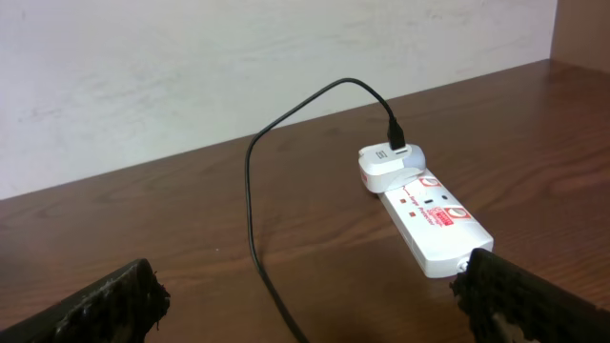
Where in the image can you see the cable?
(249,202)

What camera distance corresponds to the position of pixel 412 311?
24.2cm

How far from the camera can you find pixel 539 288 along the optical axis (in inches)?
2.67

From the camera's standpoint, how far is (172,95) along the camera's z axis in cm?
56.8

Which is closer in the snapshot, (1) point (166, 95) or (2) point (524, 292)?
(2) point (524, 292)

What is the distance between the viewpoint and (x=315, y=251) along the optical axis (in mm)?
319

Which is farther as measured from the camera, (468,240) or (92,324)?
(468,240)

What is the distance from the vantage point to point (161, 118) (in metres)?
0.587

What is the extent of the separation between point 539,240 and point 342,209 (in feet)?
0.616

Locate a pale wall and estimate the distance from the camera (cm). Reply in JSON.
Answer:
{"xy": [192, 67], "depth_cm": 54.6}

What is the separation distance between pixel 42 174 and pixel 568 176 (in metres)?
0.858

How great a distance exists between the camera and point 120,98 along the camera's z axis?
0.560m

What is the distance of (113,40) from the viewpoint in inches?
20.11

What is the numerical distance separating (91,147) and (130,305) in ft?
2.111

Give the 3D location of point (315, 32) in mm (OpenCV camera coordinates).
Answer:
(23, -240, 540)

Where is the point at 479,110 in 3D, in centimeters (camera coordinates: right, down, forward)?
(28.5, -9.6, 49.3)

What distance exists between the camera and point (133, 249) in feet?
1.284

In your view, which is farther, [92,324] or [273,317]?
[273,317]

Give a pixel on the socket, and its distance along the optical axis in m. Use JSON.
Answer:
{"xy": [434, 219], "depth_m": 0.285}

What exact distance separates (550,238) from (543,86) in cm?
36.2
